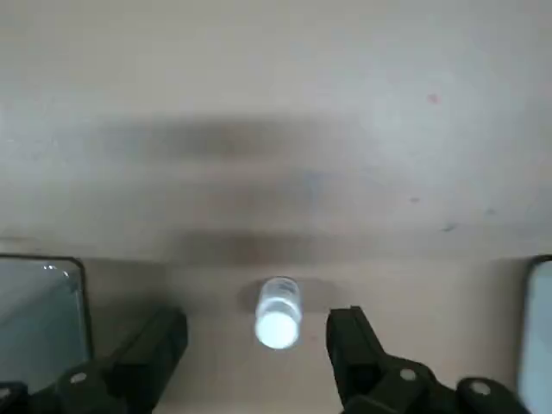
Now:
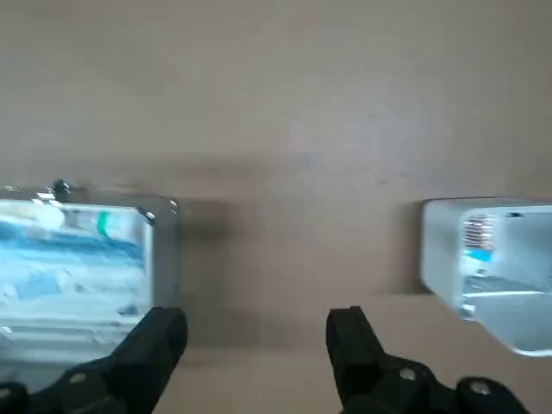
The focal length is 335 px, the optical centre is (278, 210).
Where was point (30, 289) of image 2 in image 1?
out of view
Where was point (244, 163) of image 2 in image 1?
[184, 196]
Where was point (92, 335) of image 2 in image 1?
out of view
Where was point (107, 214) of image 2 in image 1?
out of view
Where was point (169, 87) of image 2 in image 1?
[37, 62]
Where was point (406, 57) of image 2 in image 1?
out of view
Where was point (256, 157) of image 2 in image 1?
[205, 185]
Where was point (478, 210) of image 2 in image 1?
out of view
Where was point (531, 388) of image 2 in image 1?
out of view
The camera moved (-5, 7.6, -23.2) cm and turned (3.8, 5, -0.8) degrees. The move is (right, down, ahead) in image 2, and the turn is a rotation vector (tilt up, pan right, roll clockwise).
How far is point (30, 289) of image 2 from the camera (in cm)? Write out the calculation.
In image 1: out of view, so can't triangulate
Estimated depth: about 40.9 cm
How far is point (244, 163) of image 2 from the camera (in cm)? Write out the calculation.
In image 1: (184, 196)
Lens distortion: small
Without the rotation = (184, 196) rotated by (-3.8, -5, 0.8) degrees = (152, 217)
Parallax in x = 152 - 244 = -92 px
Pixels from centre = 152 - 278 = -126 px
Depth = (focal length * move right - pixels from centre * move ahead) / parallax = (335 * (-5) - (-126) * (-23.2)) / (-92) = (-1675 - 2923.2) / (-92) = -4598.2 / (-92) = 50.0 cm
